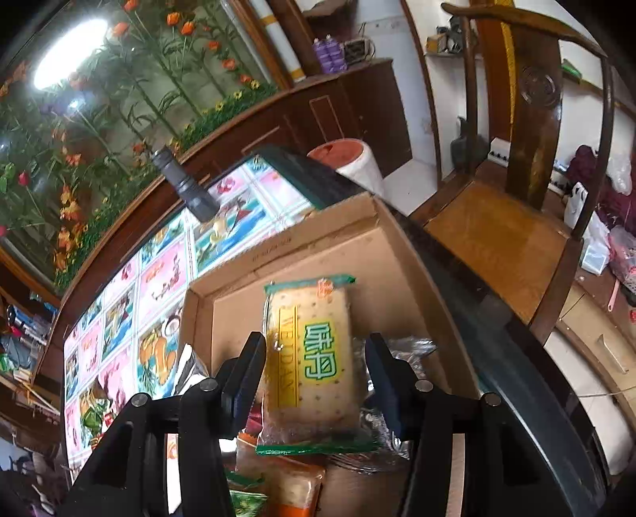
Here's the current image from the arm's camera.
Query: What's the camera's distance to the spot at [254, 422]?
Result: It's roughly 13.2 cm from the lens.
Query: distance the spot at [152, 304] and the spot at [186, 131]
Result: It comes to 102.6 cm.
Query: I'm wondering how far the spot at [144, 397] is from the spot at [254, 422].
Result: Straight line: 9.0 cm.
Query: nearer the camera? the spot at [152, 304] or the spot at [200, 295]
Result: I'd say the spot at [200, 295].
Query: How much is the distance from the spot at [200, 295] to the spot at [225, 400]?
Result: Straight line: 19.4 cm.
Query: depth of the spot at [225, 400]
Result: Its depth is about 7.2 cm.
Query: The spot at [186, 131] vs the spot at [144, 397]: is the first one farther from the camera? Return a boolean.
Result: true
